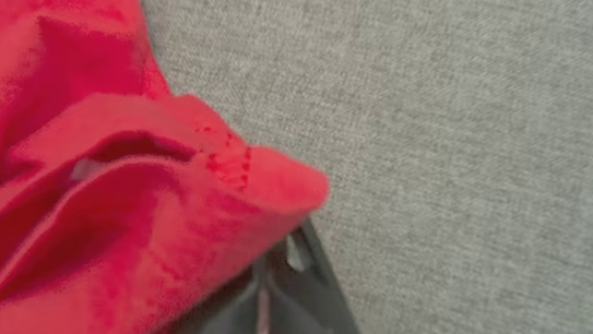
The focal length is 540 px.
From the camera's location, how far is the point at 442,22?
146 mm

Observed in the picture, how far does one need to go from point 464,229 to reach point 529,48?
0.052 meters

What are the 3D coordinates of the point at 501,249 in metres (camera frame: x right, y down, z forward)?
(0.046, 0.019, 0.127)

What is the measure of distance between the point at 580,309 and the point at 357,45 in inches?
3.16

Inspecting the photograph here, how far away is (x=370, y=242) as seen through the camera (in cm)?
12.7

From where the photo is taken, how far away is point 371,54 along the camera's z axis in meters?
0.143

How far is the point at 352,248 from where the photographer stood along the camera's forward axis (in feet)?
0.415

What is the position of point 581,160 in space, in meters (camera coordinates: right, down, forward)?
(0.067, -0.001, 0.134)

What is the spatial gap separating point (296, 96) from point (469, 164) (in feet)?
0.147

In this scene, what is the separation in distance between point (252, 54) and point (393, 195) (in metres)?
0.052

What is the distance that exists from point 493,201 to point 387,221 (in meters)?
0.025

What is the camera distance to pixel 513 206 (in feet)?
0.426

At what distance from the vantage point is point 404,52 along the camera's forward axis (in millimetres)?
143

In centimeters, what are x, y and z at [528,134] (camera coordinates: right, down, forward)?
(5.6, -0.8, 13.6)

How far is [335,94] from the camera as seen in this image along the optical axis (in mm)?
139

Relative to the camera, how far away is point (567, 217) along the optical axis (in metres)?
0.129

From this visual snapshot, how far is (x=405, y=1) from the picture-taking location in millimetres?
148
